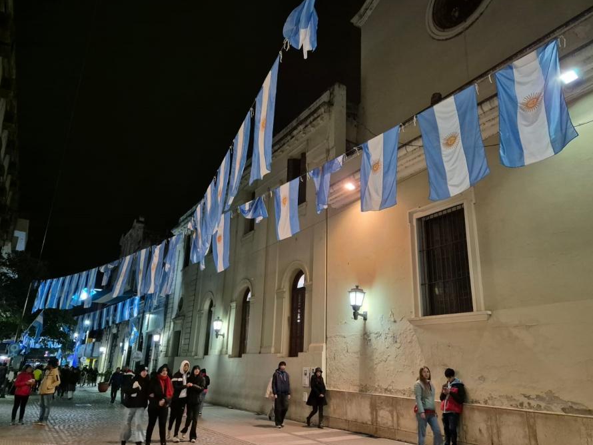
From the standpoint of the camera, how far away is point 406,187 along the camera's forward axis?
11463 millimetres

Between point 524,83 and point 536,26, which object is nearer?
point 524,83

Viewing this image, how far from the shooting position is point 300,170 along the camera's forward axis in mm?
17282

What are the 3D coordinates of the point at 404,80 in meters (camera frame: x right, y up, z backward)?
(3.69, 4.84, -14.51)

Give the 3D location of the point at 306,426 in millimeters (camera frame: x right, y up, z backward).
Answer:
(281, -5894, -12264)

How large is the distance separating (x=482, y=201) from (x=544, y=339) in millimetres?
3163

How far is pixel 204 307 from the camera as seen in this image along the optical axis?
22.1 metres

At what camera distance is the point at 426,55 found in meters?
13.7

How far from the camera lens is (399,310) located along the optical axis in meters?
10.8

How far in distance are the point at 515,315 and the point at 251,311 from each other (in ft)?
37.3

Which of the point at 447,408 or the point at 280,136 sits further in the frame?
the point at 280,136

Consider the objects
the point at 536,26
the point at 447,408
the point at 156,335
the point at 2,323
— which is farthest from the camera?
the point at 156,335

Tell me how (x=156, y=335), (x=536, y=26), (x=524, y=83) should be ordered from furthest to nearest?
1. (x=156, y=335)
2. (x=536, y=26)
3. (x=524, y=83)

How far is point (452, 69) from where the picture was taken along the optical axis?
41.5 ft

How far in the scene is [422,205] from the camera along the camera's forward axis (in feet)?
35.5

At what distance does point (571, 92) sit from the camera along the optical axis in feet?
26.8

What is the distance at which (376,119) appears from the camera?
51.2ft

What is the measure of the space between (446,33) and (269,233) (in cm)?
971

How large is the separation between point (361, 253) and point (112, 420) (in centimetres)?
921

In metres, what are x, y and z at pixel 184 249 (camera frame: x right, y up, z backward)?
(-7.17, -1.70, -27.31)

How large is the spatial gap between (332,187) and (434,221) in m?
3.67

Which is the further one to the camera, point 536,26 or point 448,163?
point 536,26

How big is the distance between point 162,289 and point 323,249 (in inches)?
293
